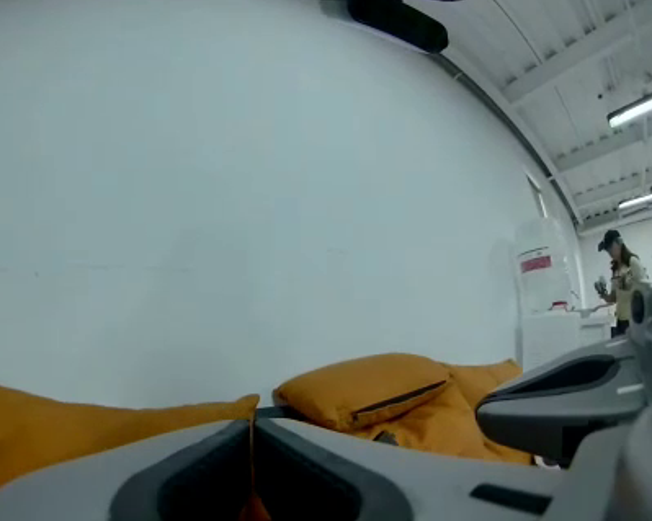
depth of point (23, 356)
About 20.4 cm.
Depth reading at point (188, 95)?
55.1 cm or so.
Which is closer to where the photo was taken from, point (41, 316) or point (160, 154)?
Should be point (41, 316).
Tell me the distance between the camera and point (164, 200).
About 44.7 cm from the camera.
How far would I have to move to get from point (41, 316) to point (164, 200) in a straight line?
34.8 cm or so.
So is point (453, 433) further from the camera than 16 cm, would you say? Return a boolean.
True
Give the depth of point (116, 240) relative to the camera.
About 37.1 cm.
